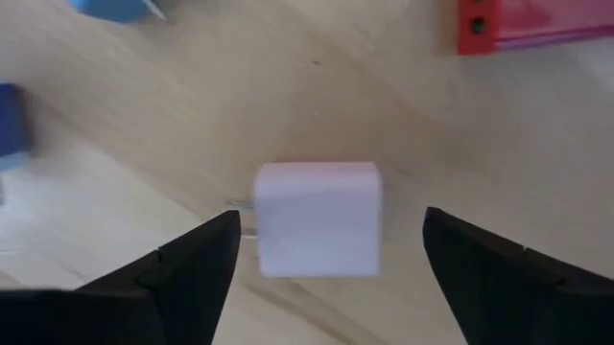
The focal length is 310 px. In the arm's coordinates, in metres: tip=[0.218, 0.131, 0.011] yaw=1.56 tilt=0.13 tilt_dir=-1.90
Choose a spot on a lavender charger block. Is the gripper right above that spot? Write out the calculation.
Lavender charger block: at (317, 219)
Spot straight below the gripper: (336, 224)
Gap right in the image: about -0.006 m
Gap up in the image: about 0.003 m
Image right, in the arm's axes = (cos(yaw), sin(yaw)) = (cos(1.56), sin(1.56)) = (0.011, 1.000)
Image up, in the arm's axes = (-sin(yaw), cos(yaw)) = (-1.000, 0.011)
Move = gap right * image right + gap up * image up = -0.006 * (0.011, 1.000) + 0.003 * (-1.000, 0.011) = (-0.003, -0.006) m
New position = tip + move = (0.218, 0.131) + (-0.003, -0.006) = (0.215, 0.125) m
Length of the move = sqrt((-0.003)^2 + (-0.006)^2) = 0.007 m
Lined up (within 0.02 m)? 0.007 < 0.02, so yes
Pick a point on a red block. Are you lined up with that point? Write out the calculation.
Red block: at (532, 24)
Spot straight below the gripper: (336, 224)
Gap right in the image: about 0.054 m
Gap up in the image: about 0.065 m
Image right, in the arm's axes = (cos(yaw), sin(yaw)) = (cos(1.56), sin(1.56)) = (0.011, 1.000)
Image up, in the arm's axes = (-sin(yaw), cos(yaw)) = (-1.000, 0.011)
Move = gap right * image right + gap up * image up = 0.054 * (0.011, 1.000) + 0.065 * (-1.000, 0.011) = (-0.064, 0.055) m
New position = tip + move = (0.218, 0.131) + (-0.064, 0.055) = (0.154, 0.186) m
Length of the move = sqrt((-0.064)^2 + 0.055^2) = 0.084 m
Lined up (within 0.02 m)? 0.084 >= 0.02, so no
